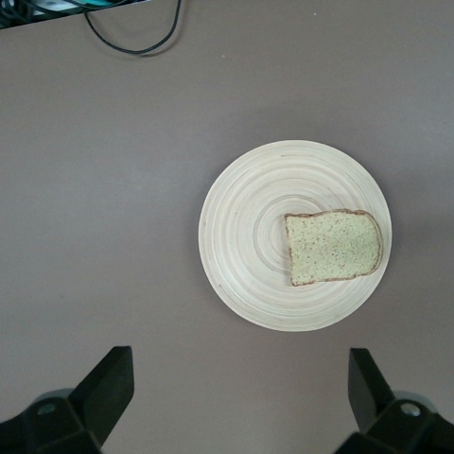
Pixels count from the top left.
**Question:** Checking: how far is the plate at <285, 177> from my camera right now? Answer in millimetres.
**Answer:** The depth is 583mm.

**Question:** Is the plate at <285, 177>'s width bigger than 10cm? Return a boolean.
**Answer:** true

